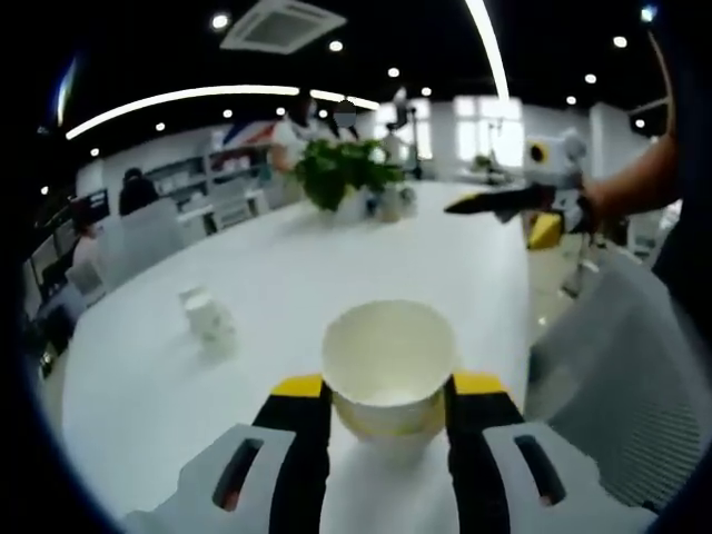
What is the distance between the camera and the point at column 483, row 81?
Roughly 133.0 inches from the viewpoint.

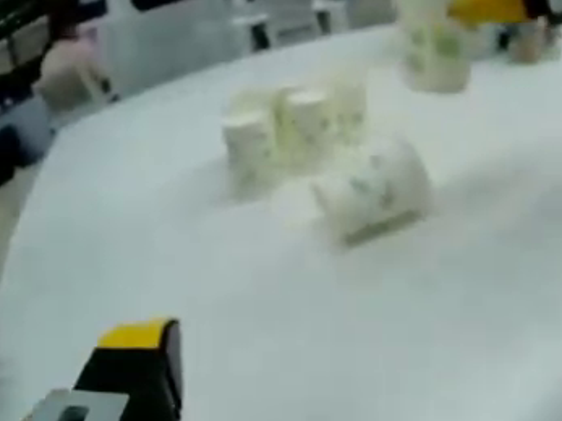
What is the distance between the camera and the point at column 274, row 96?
Roughly 15.6 inches from the viewpoint.

